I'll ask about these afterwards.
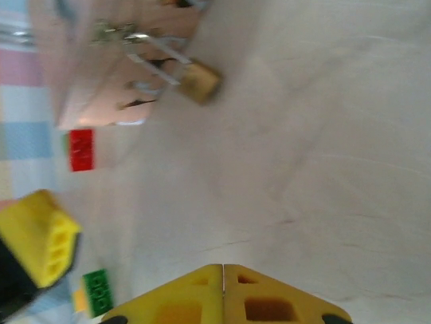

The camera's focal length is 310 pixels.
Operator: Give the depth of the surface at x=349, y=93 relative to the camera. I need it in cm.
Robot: 16.3 cm
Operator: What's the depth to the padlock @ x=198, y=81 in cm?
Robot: 23.1 cm
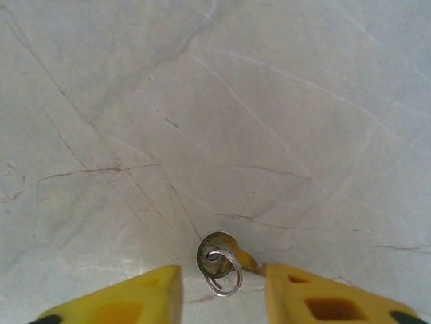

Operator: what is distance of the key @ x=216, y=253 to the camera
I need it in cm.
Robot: 10.3 cm
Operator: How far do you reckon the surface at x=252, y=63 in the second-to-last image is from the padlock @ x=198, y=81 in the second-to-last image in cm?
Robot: 4.3 cm
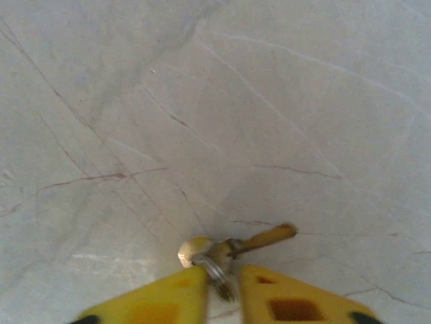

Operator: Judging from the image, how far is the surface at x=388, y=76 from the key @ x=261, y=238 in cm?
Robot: 5.5 cm
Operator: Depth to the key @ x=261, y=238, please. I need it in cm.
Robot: 9.1 cm
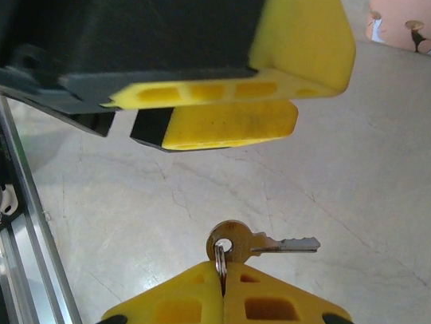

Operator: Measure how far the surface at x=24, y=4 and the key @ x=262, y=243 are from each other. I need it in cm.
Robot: 8.6 cm
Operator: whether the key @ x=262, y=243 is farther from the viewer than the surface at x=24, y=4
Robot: yes
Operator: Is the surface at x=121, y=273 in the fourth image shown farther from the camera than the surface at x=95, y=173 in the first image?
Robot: no
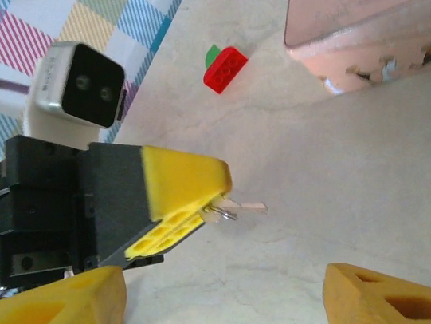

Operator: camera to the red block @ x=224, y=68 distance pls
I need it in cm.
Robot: 43.8 cm
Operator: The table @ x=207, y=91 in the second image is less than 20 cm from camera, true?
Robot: yes
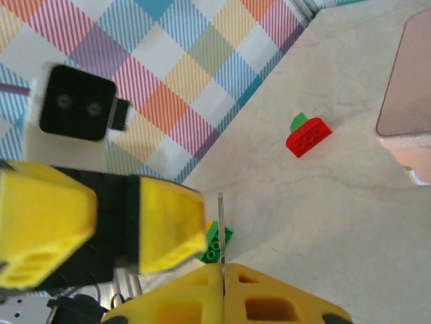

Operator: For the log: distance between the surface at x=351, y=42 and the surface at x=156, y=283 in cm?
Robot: 56.0 cm
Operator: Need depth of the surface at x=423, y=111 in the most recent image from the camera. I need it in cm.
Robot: 27.0 cm
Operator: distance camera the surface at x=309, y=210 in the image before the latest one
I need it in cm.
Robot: 30.1 cm
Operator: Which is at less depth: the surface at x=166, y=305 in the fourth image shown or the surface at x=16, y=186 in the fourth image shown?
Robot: the surface at x=166, y=305 in the fourth image shown
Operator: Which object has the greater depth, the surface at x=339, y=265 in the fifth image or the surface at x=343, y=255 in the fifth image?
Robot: the surface at x=343, y=255 in the fifth image
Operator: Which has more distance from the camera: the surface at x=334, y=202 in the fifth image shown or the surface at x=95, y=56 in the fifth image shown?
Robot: the surface at x=334, y=202 in the fifth image shown
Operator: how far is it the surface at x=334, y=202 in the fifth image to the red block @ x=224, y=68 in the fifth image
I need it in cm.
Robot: 24.6 cm
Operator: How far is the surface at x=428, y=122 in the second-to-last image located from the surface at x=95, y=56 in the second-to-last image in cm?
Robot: 25.6 cm
